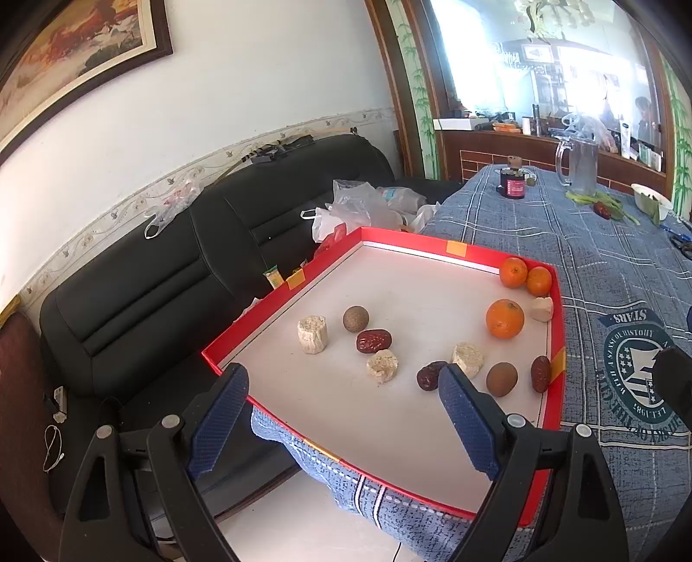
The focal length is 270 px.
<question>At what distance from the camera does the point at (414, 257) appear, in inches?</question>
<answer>It's 12.8 in away.</answer>
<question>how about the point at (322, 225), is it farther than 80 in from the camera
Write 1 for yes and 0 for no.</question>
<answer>0</answer>
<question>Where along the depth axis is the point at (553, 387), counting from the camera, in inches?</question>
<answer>Depth: 5.4 in.</answer>
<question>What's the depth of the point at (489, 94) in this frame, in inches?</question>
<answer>Somewhere near 38.2 in.</answer>
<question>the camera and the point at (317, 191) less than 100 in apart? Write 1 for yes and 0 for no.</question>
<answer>1</answer>
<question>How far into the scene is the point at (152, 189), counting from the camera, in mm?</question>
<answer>Around 854 mm.</answer>
